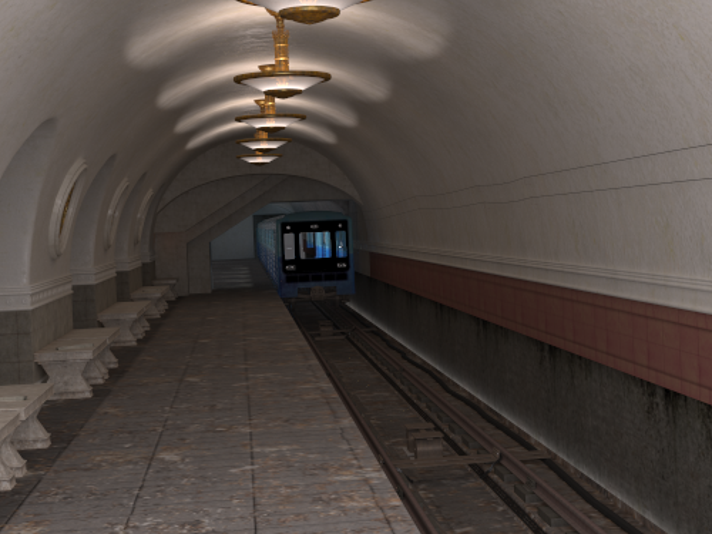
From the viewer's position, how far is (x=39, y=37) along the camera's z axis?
30.6 feet

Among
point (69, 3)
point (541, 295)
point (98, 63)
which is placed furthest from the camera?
point (541, 295)

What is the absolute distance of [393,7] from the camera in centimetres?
1224

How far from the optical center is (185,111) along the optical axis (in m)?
20.6

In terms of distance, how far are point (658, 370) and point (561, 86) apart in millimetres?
2590

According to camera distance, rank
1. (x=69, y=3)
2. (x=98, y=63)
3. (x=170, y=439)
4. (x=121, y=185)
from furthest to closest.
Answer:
(x=121, y=185) > (x=98, y=63) > (x=170, y=439) > (x=69, y=3)

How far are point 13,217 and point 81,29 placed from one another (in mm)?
3763

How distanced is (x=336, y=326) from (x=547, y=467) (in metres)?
21.1

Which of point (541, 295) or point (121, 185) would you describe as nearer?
point (541, 295)

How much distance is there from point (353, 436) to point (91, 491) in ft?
8.01

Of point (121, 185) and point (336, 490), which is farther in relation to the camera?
point (121, 185)

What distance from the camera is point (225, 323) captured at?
76.1ft

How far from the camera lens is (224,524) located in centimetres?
756

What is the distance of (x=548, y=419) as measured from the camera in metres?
14.7

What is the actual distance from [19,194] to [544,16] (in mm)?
6209

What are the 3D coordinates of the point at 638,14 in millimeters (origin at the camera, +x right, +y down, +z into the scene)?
(1878, -1675, 8250)

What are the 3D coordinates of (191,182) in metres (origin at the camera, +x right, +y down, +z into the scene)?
(-4.13, -2.12, 32.01)

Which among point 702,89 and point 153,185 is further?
point 153,185

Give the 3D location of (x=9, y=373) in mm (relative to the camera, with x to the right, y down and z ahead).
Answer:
(-3625, 1112, 13517)

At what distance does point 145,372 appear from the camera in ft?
52.0

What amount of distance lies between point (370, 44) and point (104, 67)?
3.58m

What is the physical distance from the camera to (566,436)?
45.8 feet

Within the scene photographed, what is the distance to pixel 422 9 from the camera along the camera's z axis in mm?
11837
